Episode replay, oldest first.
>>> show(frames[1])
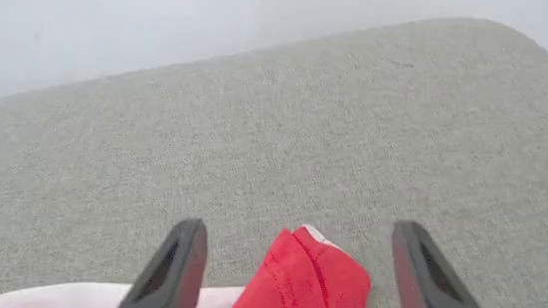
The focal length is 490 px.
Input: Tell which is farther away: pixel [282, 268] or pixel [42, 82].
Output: Pixel [42, 82].
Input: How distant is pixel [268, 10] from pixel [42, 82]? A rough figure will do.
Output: 271 mm.
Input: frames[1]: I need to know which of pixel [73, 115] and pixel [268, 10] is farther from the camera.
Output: Pixel [268, 10].
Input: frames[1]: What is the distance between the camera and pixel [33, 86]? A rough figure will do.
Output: 579 mm.
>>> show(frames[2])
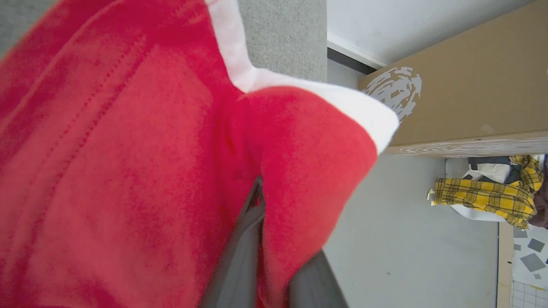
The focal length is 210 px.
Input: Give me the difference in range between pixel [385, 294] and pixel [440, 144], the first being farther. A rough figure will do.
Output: 223 mm.
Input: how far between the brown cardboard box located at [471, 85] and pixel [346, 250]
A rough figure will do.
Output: 544 mm.
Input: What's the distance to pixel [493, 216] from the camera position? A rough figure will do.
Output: 832 mm.
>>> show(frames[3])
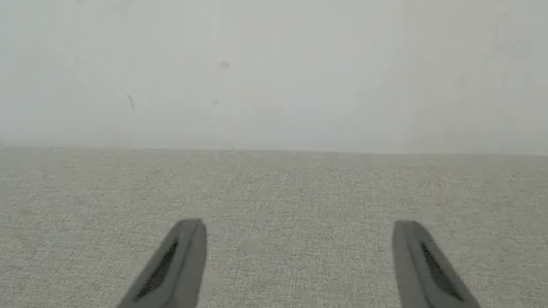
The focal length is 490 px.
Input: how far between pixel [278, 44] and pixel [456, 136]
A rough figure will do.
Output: 237 mm.
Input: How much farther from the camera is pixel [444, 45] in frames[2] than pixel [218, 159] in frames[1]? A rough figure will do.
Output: 172 mm.
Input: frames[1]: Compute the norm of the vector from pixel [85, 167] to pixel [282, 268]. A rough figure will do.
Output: 175 mm.
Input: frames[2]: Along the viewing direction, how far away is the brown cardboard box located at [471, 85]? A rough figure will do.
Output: 430 mm.
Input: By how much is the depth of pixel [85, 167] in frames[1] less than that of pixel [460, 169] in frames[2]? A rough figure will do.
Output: 564 mm.
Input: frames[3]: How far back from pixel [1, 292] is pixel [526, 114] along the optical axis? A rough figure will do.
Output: 248 mm.
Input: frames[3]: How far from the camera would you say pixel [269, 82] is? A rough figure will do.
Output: 578 mm.
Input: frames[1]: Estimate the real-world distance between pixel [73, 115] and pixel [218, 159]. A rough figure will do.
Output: 141 mm.
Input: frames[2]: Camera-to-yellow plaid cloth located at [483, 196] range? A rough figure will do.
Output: 772 mm.
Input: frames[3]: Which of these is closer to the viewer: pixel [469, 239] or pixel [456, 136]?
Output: Pixel [469, 239].
